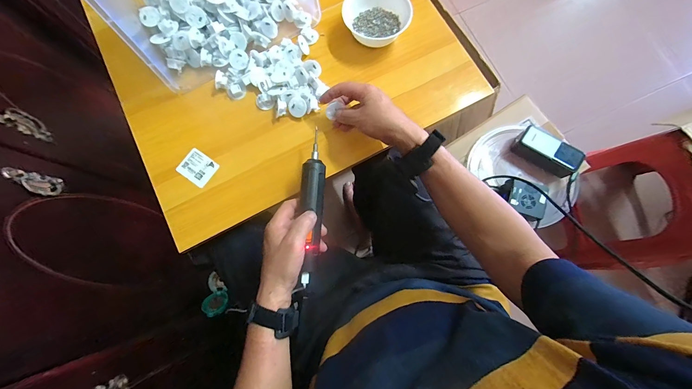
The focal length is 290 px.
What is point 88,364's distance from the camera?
380mm

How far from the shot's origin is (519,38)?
1419 millimetres

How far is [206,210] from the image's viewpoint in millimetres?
485

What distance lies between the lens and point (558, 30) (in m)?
1.252

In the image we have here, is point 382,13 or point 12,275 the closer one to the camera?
point 12,275

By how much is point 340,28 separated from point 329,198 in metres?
0.540

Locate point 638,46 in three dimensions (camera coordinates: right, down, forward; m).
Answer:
(1.045, -0.530, 1.047)

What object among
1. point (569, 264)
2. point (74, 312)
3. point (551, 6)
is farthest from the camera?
point (551, 6)

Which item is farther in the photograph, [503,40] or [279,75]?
[503,40]

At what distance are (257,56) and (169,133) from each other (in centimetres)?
20.5

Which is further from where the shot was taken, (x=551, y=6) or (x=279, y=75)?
(x=551, y=6)

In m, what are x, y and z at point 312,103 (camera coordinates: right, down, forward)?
(-0.058, -0.155, 0.503)

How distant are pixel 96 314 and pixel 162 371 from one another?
0.139 meters

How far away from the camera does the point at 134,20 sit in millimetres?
467

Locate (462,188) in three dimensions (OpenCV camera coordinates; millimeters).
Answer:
(156, -8, 392)

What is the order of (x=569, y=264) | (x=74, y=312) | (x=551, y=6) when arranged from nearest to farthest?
(x=569, y=264)
(x=74, y=312)
(x=551, y=6)

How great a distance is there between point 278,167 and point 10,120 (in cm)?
41.7

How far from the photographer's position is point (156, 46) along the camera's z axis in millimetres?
490

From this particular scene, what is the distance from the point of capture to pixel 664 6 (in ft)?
4.203

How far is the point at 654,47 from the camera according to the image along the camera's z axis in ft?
3.348

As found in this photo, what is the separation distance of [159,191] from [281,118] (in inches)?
9.28

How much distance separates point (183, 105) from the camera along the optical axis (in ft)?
1.725

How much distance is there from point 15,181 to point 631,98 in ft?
5.900
